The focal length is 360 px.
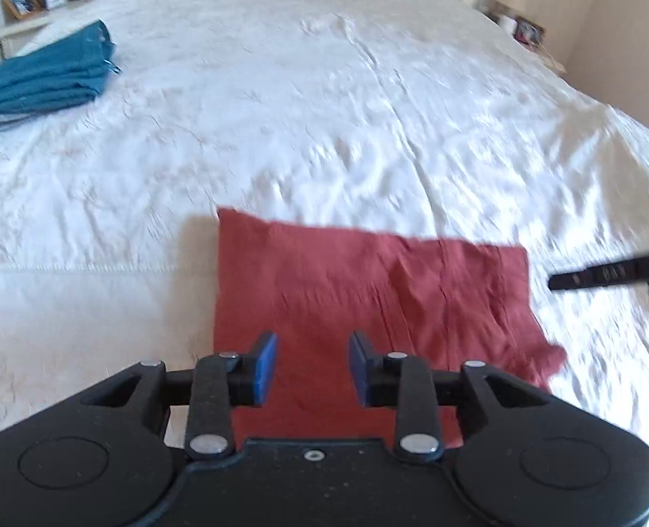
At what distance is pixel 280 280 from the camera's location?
0.966 feet

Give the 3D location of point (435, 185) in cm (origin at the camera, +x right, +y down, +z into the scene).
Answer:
(14.4, -10.0, 44.2)

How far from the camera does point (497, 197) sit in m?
0.46

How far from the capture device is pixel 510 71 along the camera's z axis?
830mm

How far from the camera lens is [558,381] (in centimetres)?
30.4

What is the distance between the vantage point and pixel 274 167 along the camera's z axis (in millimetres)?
399

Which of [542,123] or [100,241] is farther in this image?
[542,123]

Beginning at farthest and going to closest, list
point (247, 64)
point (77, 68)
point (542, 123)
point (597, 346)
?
point (542, 123) > point (247, 64) > point (77, 68) > point (597, 346)

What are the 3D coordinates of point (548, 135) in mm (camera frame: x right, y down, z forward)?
(481, -270, 622)

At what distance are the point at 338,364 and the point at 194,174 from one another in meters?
0.26

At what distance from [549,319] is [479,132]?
1.226 feet

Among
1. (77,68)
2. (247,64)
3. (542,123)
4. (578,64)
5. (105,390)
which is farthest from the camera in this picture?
(578,64)

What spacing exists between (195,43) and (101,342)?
63.6 centimetres

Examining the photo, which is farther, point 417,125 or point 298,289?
point 417,125

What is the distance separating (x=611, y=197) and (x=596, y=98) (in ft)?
6.73

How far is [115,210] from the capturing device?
0.32 meters

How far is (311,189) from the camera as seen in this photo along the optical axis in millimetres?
389

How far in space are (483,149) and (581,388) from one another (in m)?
0.41

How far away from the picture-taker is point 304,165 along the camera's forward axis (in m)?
0.41

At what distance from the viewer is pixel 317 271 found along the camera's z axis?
11.99 inches

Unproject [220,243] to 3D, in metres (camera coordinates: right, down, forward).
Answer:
(-0.091, -0.017, 0.304)

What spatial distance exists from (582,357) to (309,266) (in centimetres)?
33.2
